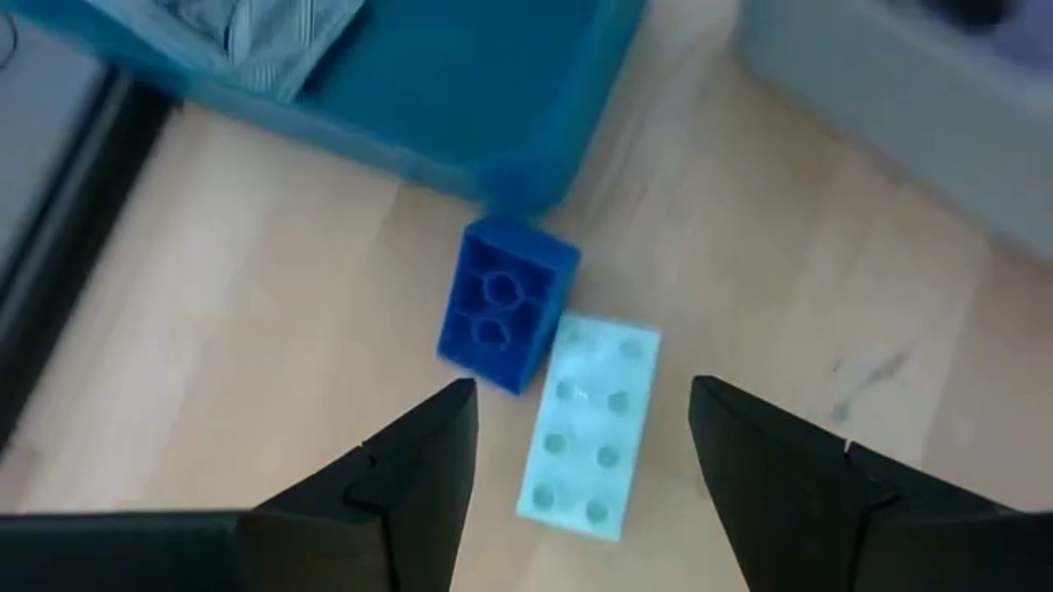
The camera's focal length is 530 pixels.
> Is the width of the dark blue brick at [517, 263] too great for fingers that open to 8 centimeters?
No.
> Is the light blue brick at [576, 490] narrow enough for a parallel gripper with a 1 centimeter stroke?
No.
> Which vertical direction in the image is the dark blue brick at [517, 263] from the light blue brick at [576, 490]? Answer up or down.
Up.
